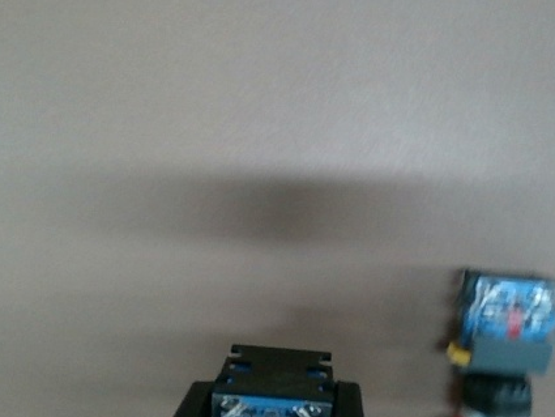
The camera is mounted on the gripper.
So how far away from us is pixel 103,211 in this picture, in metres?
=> The camera is 0.24m from pixel 103,211.
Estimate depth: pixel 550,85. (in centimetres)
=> About 21cm.
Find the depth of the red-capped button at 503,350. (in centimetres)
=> That's 20cm.
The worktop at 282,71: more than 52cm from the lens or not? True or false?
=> false
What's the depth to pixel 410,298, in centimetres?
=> Around 23cm.
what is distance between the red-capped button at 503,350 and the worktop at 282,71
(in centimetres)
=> Just about 15cm.
